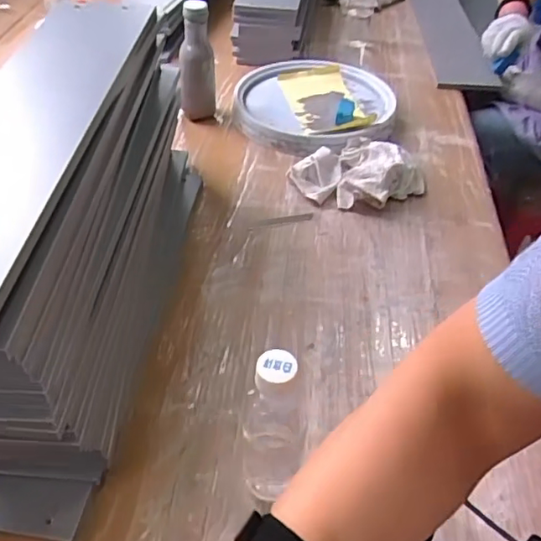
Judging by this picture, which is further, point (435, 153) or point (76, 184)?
point (435, 153)

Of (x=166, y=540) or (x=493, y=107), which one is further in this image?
(x=493, y=107)

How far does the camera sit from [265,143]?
1.018 m

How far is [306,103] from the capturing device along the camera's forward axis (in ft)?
3.660

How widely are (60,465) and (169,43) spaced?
1101 mm

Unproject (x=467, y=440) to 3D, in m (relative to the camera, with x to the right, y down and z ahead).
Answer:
(0.114, 0.099, 0.338)

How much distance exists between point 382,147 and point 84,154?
1.856ft

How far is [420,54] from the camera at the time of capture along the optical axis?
141.2 centimetres

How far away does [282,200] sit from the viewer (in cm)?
91.3

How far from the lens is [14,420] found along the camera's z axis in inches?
16.56

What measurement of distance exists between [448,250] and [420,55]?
77.6 centimetres

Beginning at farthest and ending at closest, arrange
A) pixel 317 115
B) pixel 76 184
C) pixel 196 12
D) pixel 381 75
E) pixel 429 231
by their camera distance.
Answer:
pixel 381 75 → pixel 317 115 → pixel 196 12 → pixel 429 231 → pixel 76 184

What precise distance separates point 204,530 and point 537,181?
1.378 meters

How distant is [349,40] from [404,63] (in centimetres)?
17.1

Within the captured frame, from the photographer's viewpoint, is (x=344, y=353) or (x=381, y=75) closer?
(x=344, y=353)

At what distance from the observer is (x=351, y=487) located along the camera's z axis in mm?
329

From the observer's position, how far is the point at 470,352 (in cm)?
33.5

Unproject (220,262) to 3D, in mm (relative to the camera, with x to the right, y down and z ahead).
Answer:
(-70, -11, 784)

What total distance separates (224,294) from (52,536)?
0.331m

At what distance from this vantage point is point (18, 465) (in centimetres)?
53.2

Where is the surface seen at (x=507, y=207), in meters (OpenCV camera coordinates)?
(0.648, -0.173, 1.590)

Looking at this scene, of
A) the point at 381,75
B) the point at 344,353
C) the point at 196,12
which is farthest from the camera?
the point at 381,75

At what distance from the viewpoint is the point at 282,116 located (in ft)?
3.480
